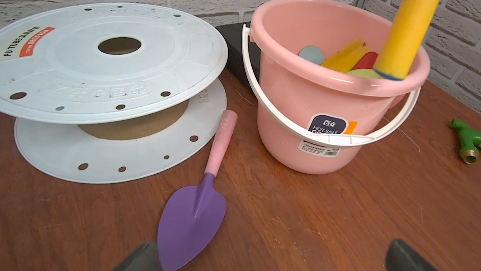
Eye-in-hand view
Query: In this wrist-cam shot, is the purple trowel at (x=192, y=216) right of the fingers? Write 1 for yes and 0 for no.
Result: 0
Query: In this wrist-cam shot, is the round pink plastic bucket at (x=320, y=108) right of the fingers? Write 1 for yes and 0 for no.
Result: 1
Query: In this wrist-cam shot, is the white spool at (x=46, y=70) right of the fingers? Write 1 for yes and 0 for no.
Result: 0
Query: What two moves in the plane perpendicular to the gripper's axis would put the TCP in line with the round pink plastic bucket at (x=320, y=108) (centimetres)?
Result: right by 4.9 centimetres, down by 2.1 centimetres
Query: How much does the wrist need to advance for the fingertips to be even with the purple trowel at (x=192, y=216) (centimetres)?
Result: 13.9 centimetres
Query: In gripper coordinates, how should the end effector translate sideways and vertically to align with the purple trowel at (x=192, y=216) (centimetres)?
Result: left by 9.6 centimetres, down by 14.1 centimetres
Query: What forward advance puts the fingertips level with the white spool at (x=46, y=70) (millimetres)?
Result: 206 millimetres
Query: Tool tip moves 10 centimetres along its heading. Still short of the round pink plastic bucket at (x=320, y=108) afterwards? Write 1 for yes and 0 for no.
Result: 1
